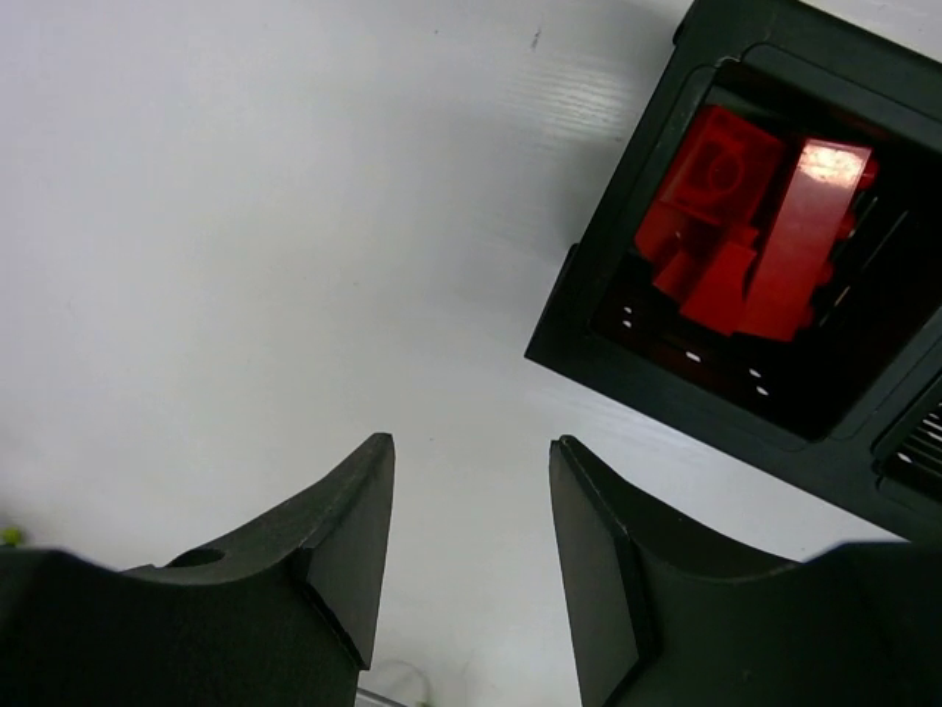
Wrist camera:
Which way, and how far, should the hand shift sideways to be centered on the black container seen at (692, 405)? Right 6.4 cm
